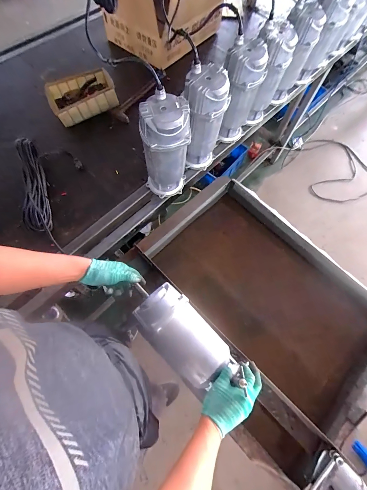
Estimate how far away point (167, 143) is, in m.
0.66
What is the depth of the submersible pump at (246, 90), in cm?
82.4
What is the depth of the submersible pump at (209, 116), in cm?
76.4
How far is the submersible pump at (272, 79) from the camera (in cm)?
85.5
